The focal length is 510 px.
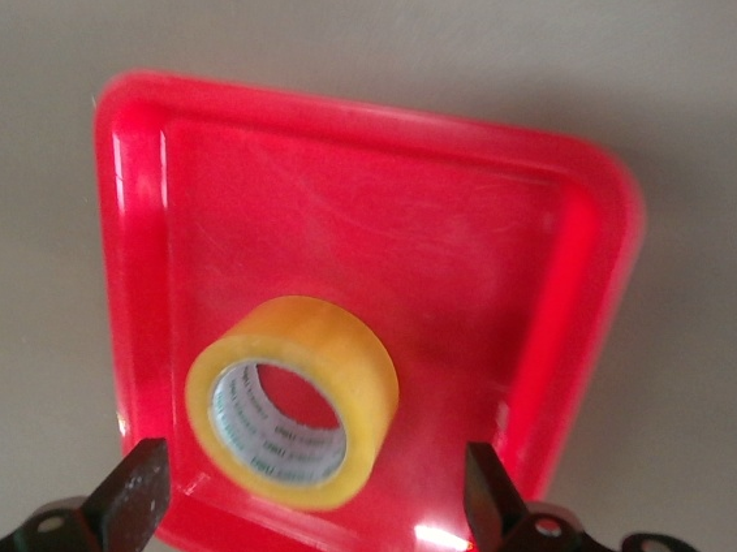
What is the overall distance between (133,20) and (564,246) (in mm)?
254

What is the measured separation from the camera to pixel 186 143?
282mm

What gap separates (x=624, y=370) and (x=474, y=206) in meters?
0.114

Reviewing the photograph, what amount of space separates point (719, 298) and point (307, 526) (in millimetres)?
298

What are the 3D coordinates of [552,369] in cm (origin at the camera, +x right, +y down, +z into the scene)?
(9.0, 4.5, 24.8)

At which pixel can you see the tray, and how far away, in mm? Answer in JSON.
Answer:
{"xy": [365, 216], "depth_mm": 267}

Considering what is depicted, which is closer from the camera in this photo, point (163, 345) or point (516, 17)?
point (516, 17)

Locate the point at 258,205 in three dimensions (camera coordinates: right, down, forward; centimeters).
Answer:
(-6.2, -4.0, 28.3)

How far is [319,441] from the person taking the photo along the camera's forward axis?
31.5cm

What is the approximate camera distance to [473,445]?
0.145 m

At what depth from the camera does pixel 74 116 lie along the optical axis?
0.981 feet

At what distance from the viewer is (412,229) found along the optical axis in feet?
0.861

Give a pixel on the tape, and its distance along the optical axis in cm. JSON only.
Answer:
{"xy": [332, 346], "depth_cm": 26.2}

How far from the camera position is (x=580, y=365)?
9.30 inches

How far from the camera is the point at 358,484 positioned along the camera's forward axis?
0.269 m

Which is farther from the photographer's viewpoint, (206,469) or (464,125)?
(206,469)

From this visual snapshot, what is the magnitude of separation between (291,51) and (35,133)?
0.611 ft

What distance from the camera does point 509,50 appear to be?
22.2cm

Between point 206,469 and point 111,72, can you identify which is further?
point 206,469
